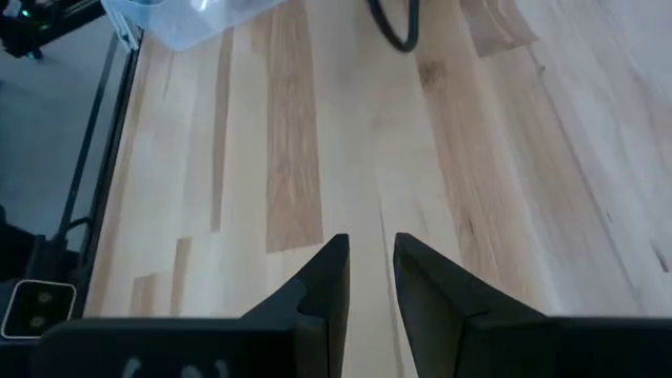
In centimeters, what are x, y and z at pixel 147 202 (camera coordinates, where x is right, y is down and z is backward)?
(-17.5, 1.3, -31.9)

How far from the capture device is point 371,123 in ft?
0.859

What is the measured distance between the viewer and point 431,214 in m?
0.218

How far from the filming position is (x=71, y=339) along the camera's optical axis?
0.036 metres

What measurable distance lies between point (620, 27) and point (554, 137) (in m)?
0.089

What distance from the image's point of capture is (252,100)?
320 mm

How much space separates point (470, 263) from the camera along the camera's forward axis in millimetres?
199

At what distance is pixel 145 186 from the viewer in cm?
32.9

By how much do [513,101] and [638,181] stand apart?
3.31 inches

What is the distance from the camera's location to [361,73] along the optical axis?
0.933 feet

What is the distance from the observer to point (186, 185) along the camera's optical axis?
30.9 centimetres

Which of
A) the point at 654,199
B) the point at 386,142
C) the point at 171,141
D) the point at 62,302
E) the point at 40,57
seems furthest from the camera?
the point at 40,57

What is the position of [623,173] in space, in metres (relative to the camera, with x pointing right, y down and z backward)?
(0.160, -0.009, -0.188)

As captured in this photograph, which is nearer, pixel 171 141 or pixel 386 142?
pixel 386 142

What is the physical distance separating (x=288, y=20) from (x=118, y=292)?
29.7 centimetres

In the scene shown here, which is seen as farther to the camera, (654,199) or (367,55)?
(367,55)

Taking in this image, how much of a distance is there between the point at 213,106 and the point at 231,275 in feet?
0.563

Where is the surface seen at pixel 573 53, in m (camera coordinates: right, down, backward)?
(0.157, -0.090, -0.224)

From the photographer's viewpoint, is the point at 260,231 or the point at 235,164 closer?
the point at 260,231

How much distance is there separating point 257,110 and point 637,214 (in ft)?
0.922

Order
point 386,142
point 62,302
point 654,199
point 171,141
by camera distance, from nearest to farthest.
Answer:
point 654,199 → point 386,142 → point 62,302 → point 171,141

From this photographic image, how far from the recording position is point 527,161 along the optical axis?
0.209m

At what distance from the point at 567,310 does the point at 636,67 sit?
0.155m
